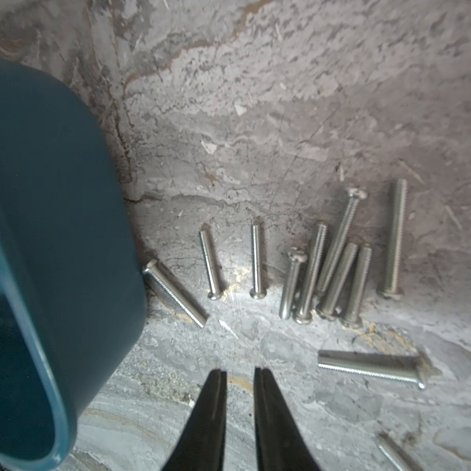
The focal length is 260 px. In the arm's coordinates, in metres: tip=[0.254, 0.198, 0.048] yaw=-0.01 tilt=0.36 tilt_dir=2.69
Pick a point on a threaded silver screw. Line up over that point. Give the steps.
Threaded silver screw: pixel (303, 318)
Where the gripper would land: (270, 317)
Gap right in the image ≈ 0.016 m
Gap up in the image ≈ 0.008 m
Image right, in the arm's axes = (cos(yaw), sin(yaw)) = (cos(-0.01), sin(-0.01)) = (1.000, -0.010)
Image up, in the arm's axes = (-sin(yaw), cos(yaw)) = (0.010, 1.000)
Move = gap right × image right + gap up × image up = 0.016 × (1.000, -0.010) + 0.008 × (0.010, 1.000) = (0.016, 0.008) m
Goal = tip + move = (0.254, 0.198) + (0.016, 0.008) = (0.270, 0.206) m
Length of the move = √(0.016² + 0.008²) = 0.018 m
Lined up to begin with (within 0.02 m)? 0.018 < 0.02, so yes
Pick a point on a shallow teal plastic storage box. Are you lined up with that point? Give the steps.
Shallow teal plastic storage box: pixel (13, 293)
Where the gripper would land: (270, 317)
Gap right in the image ≈ -0.065 m
Gap up in the image ≈ 0.036 m
Image right, in the arm's axes = (cos(yaw), sin(yaw)) = (cos(-0.01), sin(-0.01)) = (1.000, -0.010)
Image up, in the arm's axes = (-sin(yaw), cos(yaw)) = (0.010, 1.000)
Move = gap right × image right + gap up × image up = -0.065 × (1.000, -0.010) + 0.036 × (0.010, 1.000) = (-0.065, 0.037) m
Goal = tip + move = (0.254, 0.198) + (-0.065, 0.037) = (0.189, 0.235) m
Length of the move = √((-0.065)² + 0.037²) = 0.075 m
Lined up (within 0.02 m)? 0.075 ≥ 0.02, so no
